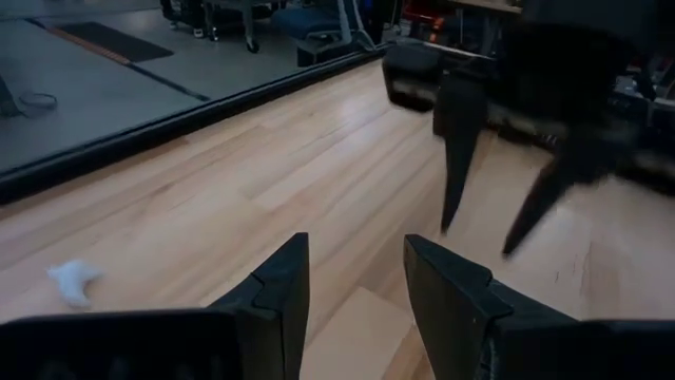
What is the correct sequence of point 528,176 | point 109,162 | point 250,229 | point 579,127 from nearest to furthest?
point 579,127, point 250,229, point 109,162, point 528,176

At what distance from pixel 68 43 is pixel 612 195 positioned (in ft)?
13.058

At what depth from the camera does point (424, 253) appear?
92 millimetres

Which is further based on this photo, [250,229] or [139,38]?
[139,38]

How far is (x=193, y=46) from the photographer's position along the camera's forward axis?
3249 mm

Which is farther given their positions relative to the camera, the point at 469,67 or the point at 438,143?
the point at 438,143

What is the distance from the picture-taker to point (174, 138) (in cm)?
36.1

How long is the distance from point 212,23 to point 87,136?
2.059 meters

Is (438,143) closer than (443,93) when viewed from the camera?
No

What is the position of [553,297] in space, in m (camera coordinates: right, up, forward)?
(0.151, -0.074, 0.240)

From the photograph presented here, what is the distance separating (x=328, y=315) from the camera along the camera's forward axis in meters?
0.212

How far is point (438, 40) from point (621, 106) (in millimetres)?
2093

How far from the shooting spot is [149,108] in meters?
2.169

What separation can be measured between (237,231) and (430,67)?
17.8cm

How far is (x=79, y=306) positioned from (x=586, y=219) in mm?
404

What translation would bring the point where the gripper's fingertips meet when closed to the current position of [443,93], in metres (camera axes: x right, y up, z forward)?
(0.049, 0.076, 0.086)

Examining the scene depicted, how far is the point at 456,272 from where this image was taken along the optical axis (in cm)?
8.0

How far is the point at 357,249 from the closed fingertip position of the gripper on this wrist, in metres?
0.151

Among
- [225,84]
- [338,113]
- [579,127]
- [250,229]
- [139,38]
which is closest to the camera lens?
[579,127]

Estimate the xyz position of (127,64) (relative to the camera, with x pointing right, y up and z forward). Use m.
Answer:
(-1.723, 1.037, 2.741)

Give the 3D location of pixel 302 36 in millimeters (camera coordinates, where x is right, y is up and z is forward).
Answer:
(-239, 994, 2162)

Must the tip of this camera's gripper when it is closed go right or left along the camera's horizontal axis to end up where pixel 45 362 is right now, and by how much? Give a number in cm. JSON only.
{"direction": "left", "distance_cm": 4.1}

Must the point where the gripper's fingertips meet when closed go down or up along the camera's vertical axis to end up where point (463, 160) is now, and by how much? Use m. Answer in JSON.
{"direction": "up", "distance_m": 0.037}

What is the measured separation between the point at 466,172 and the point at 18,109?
8.880 feet

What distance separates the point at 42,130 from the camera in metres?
1.844

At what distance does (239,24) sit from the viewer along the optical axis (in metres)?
3.500

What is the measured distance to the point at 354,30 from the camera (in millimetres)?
2247
